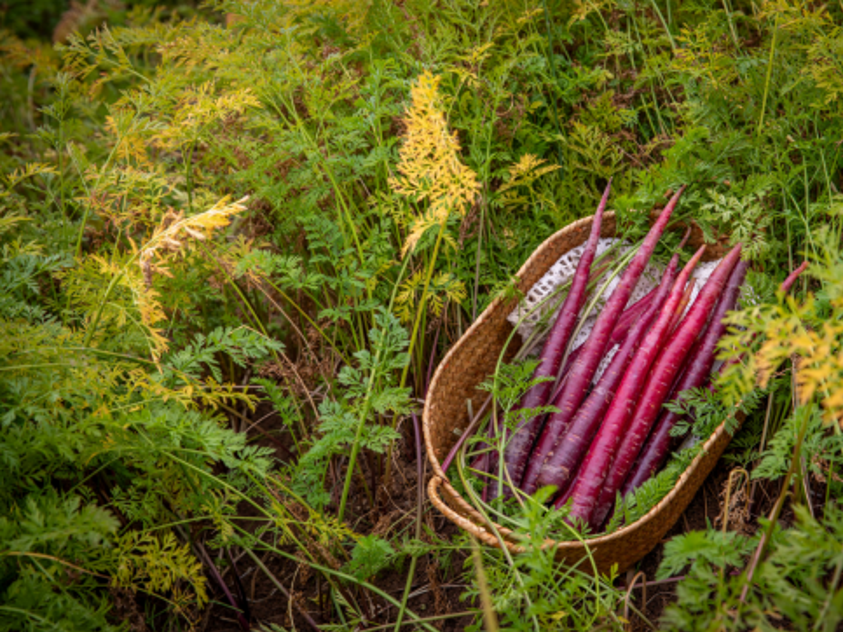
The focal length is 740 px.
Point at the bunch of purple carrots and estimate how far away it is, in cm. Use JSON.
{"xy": [623, 390], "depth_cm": 59.8}
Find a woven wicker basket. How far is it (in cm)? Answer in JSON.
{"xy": [466, 388], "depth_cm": 65.4}
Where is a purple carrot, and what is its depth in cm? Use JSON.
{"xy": [552, 353], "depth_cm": 64.5}
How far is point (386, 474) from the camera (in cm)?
63.6
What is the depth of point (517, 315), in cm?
66.6
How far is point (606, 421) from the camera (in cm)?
59.4
